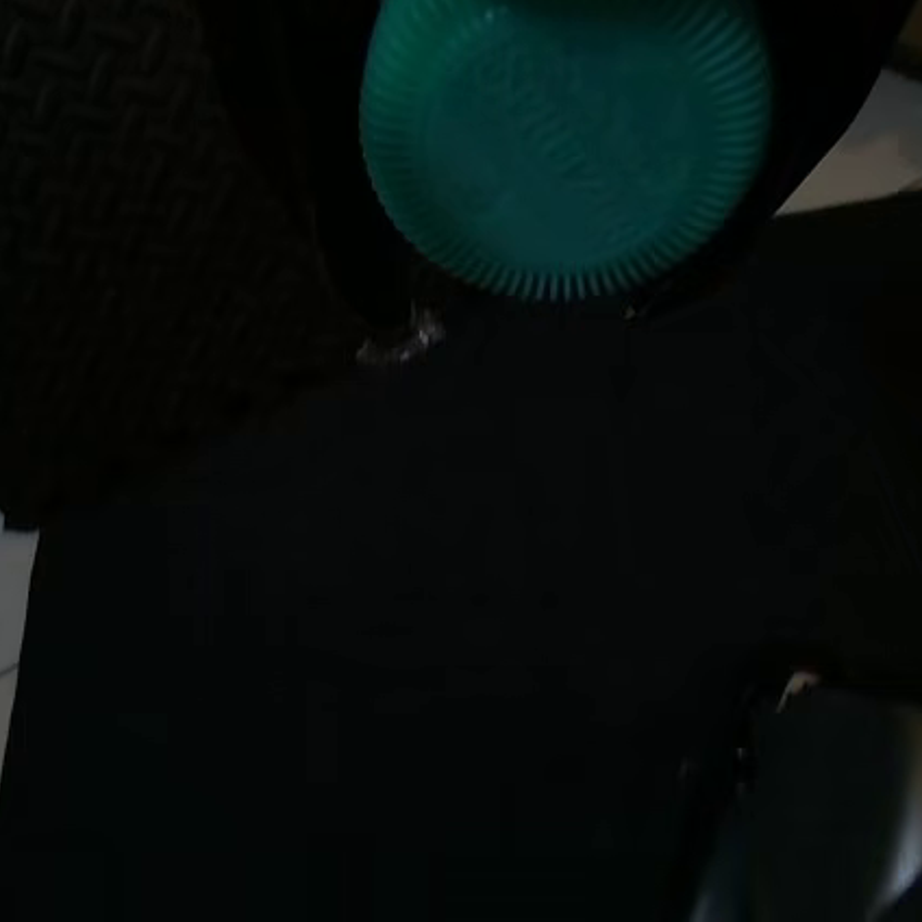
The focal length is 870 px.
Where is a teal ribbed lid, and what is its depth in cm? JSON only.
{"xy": [564, 116], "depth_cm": 6.8}
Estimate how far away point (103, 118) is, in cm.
54.3
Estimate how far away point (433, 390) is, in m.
0.699
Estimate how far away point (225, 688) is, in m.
0.602
